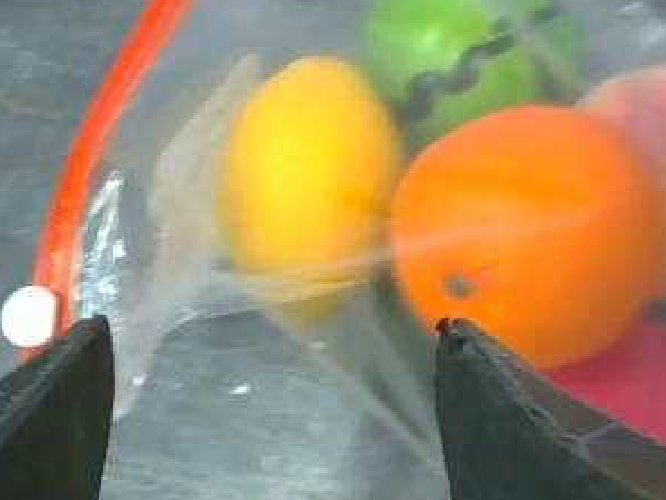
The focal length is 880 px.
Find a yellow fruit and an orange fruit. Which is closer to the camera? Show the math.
Yellow fruit: at (311, 161), depth ≈ 26.8 cm
Orange fruit: at (525, 217), depth ≈ 22.4 cm
Compare the depths: 22.4 < 26.8
Closer to the camera: orange fruit
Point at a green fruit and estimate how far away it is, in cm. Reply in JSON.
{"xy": [446, 59], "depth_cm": 28.7}
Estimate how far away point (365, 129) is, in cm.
27.5
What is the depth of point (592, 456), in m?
0.09
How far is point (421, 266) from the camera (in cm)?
24.0
